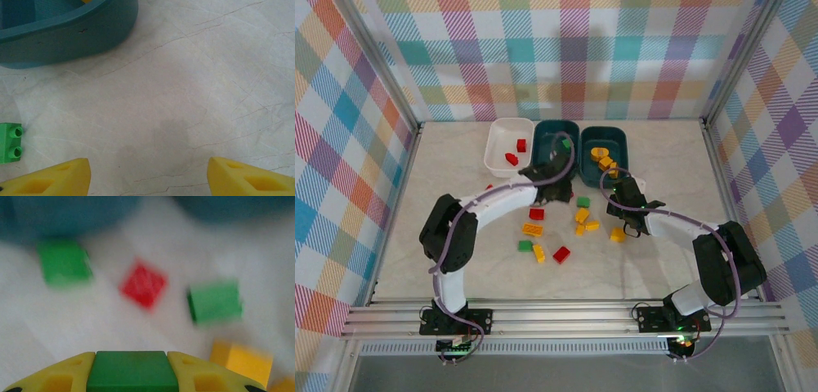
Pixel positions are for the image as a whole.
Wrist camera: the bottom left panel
How much space is there between your fingertips and the green lego seen at column 132, row 378 in centimeters? Round it. 3 cm away.
